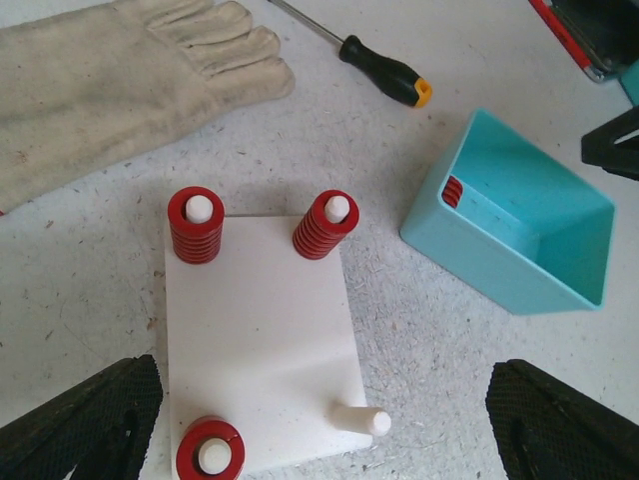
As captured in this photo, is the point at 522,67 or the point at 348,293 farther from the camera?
the point at 522,67

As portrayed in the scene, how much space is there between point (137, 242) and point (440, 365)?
0.236 metres

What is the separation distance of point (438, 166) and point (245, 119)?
165mm

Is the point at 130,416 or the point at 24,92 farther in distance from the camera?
the point at 24,92

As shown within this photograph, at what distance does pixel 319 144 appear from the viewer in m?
0.336

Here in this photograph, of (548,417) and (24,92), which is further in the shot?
(24,92)

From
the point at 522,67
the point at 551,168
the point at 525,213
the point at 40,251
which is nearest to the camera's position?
the point at 40,251

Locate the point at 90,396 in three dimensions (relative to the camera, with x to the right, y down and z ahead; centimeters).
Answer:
(-4.2, 2.7, 6.9)

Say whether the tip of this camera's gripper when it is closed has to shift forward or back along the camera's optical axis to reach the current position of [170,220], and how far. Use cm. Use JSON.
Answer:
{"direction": "forward", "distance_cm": 10.9}

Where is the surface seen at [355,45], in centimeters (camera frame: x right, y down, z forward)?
(2.8, -18.9, 36.7)

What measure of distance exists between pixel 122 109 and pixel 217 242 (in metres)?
0.124

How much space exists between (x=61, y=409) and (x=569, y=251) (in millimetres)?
367

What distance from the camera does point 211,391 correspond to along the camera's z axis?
0.228m

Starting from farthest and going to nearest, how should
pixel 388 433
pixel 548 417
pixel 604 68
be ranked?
pixel 604 68 → pixel 388 433 → pixel 548 417

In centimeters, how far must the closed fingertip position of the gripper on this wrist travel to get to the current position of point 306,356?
16.3

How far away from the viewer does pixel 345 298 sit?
277 millimetres

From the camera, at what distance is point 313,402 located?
0.801 ft

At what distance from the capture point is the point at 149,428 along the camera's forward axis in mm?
91

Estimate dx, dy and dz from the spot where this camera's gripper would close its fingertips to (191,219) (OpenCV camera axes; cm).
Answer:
(-7.2, -4.7, 11.2)

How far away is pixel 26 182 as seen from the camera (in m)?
0.236

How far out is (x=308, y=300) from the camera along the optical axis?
268 mm

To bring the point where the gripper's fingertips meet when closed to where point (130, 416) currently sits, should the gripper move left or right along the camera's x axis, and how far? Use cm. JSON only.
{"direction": "left", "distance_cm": 4.2}

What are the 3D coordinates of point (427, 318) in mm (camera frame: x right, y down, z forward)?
(81, 58, 308)

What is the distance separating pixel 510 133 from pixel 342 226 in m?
0.181

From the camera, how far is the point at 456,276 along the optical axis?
33.0cm

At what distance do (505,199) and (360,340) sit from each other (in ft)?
0.658

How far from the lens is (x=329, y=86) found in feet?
1.197
